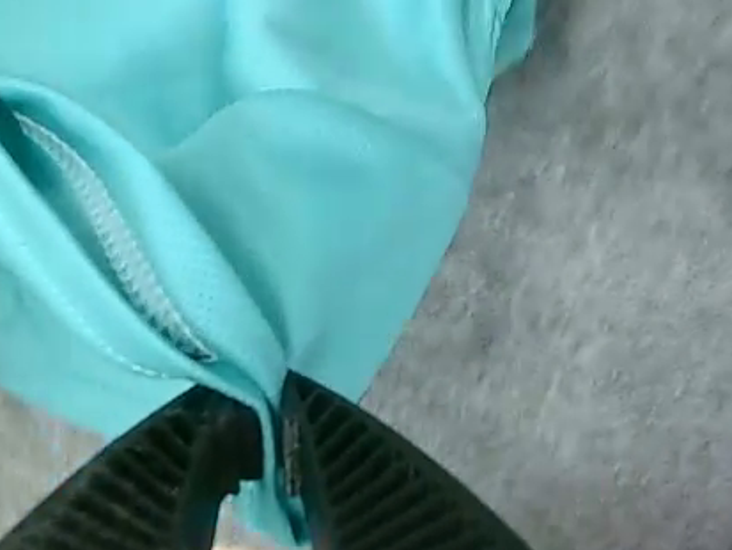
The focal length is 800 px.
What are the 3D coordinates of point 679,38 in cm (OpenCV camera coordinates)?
(8.7, -6.6, 23.0)

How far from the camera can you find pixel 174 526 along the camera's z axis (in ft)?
0.31

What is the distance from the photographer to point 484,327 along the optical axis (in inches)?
10.02

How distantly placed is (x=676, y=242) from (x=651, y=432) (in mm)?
64

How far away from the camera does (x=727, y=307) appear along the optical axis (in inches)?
10.08

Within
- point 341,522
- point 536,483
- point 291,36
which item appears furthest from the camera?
point 536,483

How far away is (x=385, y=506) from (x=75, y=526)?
0.04m

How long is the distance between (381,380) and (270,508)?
0.420 feet

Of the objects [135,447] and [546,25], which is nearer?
[135,447]

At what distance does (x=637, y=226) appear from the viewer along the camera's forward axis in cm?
24.6

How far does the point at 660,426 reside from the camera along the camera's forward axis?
0.881 feet

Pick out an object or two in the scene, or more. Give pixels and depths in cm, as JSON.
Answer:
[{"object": "teal shirt", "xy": [208, 66], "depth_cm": 21.1}]

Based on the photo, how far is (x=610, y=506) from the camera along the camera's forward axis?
27.7 cm

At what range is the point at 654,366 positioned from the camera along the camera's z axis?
0.26 meters

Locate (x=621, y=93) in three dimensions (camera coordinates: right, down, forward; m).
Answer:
(0.072, -0.052, 0.234)

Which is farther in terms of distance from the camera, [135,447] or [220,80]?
[220,80]

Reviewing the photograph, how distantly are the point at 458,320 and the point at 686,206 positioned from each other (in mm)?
75

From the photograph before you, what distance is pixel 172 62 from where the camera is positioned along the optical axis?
0.691 ft
